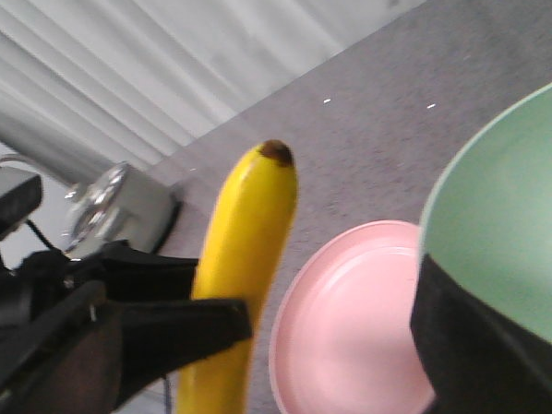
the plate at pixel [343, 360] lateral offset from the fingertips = 7.4 cm right
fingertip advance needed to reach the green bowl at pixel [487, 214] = 17.4 cm
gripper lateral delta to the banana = 0.3 cm left
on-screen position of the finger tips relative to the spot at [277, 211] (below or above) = Below
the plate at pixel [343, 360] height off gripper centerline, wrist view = 21.1 cm down
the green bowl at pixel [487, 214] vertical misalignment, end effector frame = 5.0 cm down
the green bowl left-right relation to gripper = Right
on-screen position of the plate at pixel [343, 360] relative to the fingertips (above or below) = Below
